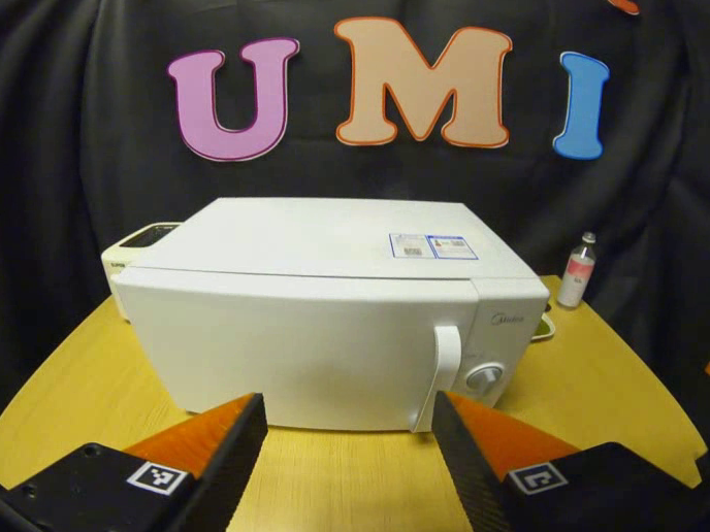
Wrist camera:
[request] Which is closer to the camera if you compare the surface at 519,261 and the surface at 288,141?
[reply] The surface at 519,261
[request] Which would the camera see as farther away: the surface at 590,372 or the microwave seen at 330,334?
[reply] The surface at 590,372
[request] What's the distance to the surface at 265,151 from the camera position?
[reply] 62.5 cm
[request] What distance separates the surface at 590,372 from the microwave seen at 330,334?
[reply] 45.7 cm
[request] What's the depth to the surface at 137,379?
[reply] 40.6 cm
[request] How far away from the viewer does the surface at 247,63 sit?
[reply] 53.0 cm
